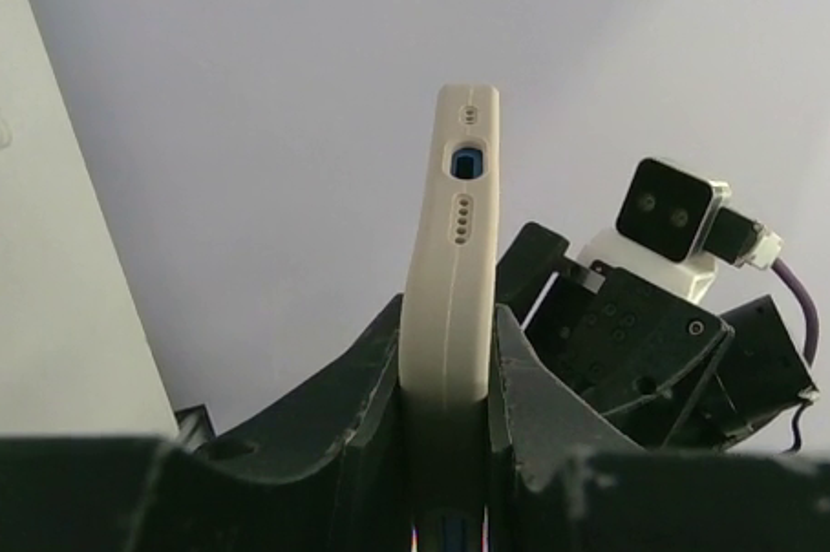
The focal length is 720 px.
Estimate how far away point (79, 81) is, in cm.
77.3
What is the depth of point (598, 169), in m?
0.842
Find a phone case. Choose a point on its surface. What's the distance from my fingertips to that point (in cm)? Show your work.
Where the fingertips would meet: at (452, 314), depth ≈ 14.9 cm
Phone case: at (454, 258), depth ≈ 10.5 cm
Ahead = object depth − fingertip depth = 10.5 − 14.9 = -4.4 cm
Right of the fingertips ≈ 0.2 cm
Down from the fingertips ≈ -1.3 cm
Distance = √(ahead² + right² + down²) = √((-4.4)² + 0.2² + (-1.3)²) = 4.6 cm
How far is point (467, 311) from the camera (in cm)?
10.0
